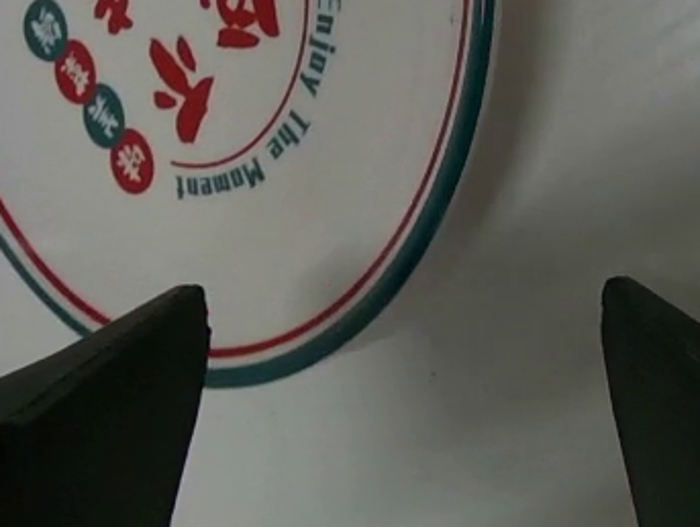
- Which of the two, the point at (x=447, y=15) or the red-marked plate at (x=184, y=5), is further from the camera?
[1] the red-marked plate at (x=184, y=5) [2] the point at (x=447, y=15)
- 1
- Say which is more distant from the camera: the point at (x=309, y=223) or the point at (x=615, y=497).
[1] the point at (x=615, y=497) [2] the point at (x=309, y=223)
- 2
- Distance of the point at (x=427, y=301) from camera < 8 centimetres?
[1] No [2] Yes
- 1
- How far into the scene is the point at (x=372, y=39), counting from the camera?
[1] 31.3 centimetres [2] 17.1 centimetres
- 2
